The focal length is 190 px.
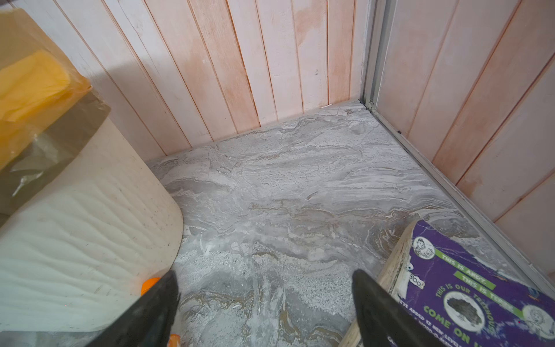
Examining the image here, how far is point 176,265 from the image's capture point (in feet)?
1.018

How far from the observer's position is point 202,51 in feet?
1.328

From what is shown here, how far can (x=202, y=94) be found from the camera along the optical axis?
0.458m

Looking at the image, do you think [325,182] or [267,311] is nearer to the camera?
[267,311]

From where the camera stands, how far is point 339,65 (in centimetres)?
45.3

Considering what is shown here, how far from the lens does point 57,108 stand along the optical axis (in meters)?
0.167

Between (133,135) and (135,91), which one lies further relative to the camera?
(133,135)

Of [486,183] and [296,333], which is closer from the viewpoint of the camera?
[296,333]

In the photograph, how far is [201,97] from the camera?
46.3 centimetres

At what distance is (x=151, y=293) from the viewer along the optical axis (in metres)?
0.077

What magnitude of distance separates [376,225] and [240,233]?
8.11 inches

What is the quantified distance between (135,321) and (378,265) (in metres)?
0.268

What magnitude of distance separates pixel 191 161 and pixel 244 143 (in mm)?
135

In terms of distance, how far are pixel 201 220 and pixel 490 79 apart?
463 mm

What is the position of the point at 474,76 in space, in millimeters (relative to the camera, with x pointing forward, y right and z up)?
(267, 291, 120)

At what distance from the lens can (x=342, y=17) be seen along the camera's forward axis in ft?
1.287

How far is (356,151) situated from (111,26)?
0.507 m

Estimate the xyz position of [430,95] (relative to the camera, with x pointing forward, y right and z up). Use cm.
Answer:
(33.8, 29.2, 12.1)

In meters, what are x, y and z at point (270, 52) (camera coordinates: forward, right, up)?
(0.420, 0.015, 0.238)

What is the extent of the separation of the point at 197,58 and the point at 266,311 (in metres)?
0.445

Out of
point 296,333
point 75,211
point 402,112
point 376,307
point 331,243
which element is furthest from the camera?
point 402,112

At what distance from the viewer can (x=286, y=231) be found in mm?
301

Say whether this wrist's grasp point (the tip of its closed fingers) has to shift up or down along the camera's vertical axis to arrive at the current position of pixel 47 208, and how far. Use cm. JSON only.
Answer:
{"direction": "up", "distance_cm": 2.0}

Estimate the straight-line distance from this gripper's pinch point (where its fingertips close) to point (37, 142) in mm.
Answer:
193

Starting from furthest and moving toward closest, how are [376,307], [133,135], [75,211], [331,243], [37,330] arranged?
[133,135] → [37,330] → [331,243] → [75,211] → [376,307]

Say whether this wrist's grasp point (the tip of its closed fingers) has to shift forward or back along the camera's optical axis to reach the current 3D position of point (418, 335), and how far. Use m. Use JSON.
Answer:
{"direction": "back", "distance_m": 0.037}

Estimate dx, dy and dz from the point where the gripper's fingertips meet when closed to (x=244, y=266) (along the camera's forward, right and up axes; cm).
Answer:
(18.9, -2.8, -8.2)
